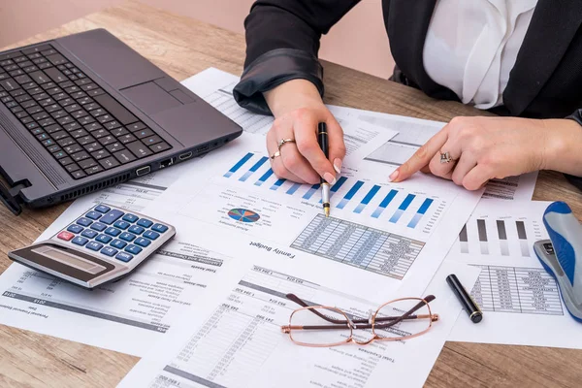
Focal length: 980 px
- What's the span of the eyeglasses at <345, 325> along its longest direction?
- 12.5 centimeters or so.
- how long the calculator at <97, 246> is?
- My estimate is 14.1 centimeters.
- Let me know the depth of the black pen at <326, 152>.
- Approximately 96.4 centimeters.
